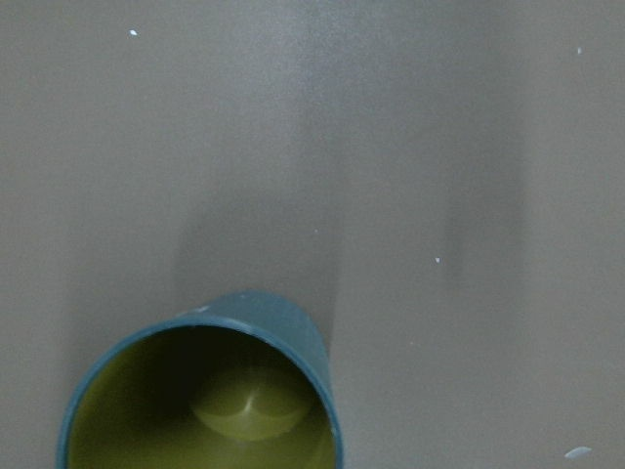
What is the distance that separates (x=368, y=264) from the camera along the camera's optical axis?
22.9cm

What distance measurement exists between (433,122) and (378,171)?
1.47 inches

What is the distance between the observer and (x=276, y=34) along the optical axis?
232 millimetres

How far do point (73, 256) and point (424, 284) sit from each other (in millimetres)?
179

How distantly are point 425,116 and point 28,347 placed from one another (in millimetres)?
234

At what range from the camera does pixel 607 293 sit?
0.227 metres

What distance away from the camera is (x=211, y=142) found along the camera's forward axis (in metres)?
0.231

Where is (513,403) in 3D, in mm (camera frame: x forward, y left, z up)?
(226, -100, -85)

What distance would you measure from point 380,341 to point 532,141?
12.8 cm

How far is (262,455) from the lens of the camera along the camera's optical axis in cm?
21.4

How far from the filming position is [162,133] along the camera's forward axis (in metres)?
0.231

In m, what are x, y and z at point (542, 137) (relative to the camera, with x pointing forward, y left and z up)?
(0.229, -0.116, 0.049)

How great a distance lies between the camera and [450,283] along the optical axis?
22.8 cm

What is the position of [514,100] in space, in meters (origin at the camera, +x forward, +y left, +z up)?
(0.229, -0.102, 0.068)

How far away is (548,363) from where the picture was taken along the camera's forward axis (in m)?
0.227

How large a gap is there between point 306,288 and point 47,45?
0.183 m

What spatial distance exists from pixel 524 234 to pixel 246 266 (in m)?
0.142

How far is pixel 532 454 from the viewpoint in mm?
225
